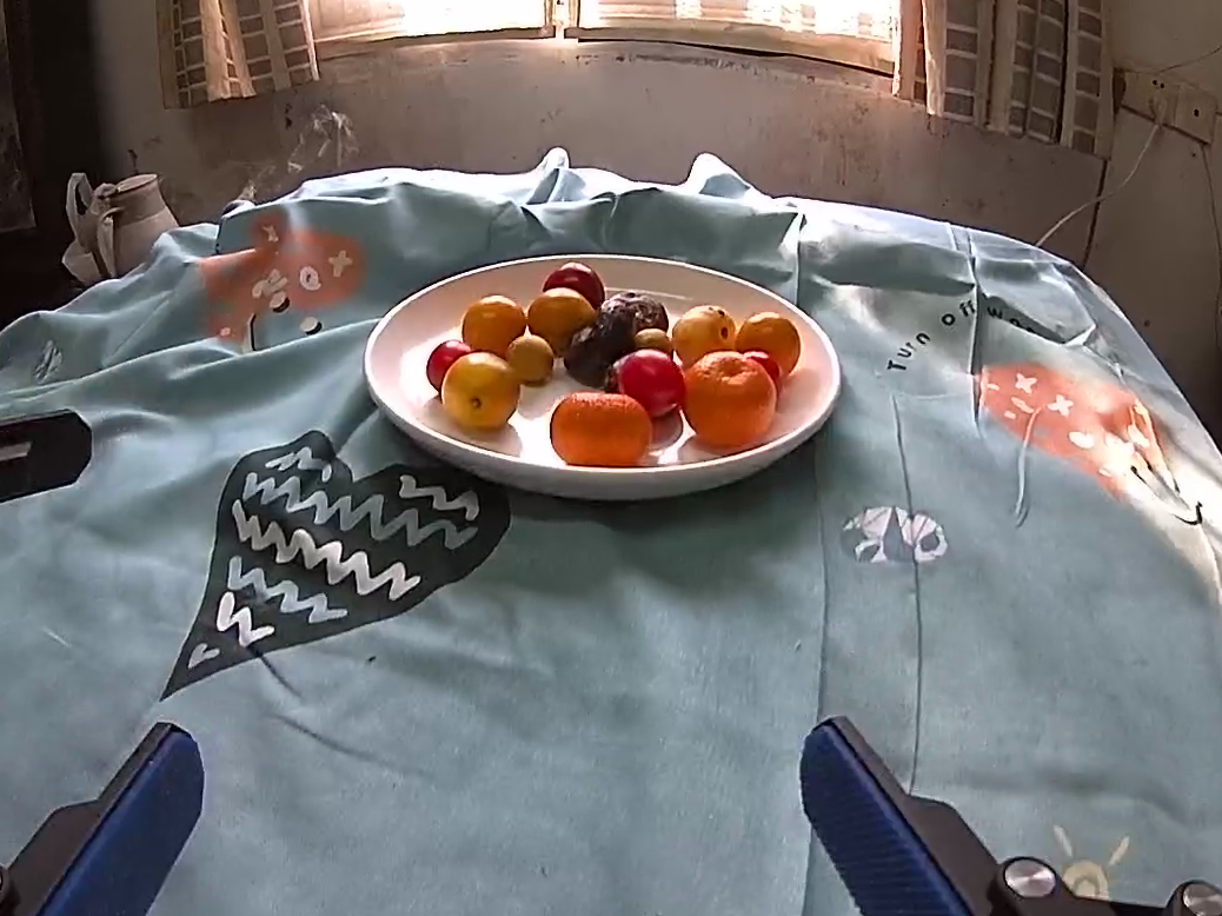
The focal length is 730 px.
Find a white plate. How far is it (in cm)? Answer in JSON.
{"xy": [400, 325], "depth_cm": 41.6}
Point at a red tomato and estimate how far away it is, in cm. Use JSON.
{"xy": [649, 378], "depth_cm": 32.5}
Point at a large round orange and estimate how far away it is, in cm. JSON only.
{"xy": [728, 389], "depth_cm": 31.7}
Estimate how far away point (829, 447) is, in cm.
33.2
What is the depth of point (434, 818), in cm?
21.6
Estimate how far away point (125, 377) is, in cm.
40.5
